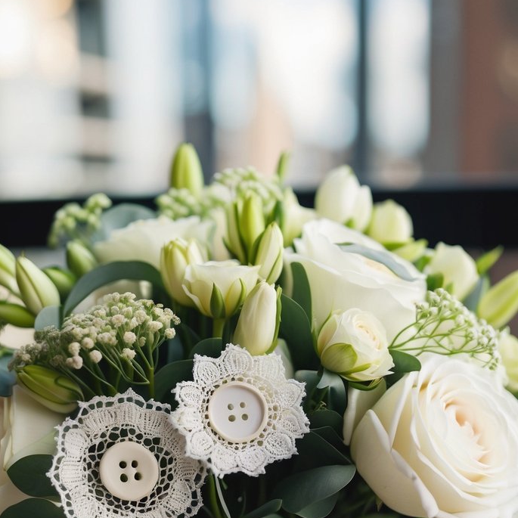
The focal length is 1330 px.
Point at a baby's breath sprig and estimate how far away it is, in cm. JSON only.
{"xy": [104, 344], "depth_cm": 52.9}
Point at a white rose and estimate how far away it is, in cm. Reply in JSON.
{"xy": [451, 448], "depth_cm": 53.1}
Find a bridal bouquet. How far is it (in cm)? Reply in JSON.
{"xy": [248, 444], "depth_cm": 52.5}
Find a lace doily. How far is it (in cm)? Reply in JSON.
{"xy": [88, 483], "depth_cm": 53.9}
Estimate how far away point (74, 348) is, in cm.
52.1
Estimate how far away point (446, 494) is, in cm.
52.6
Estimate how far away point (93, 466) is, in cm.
54.0
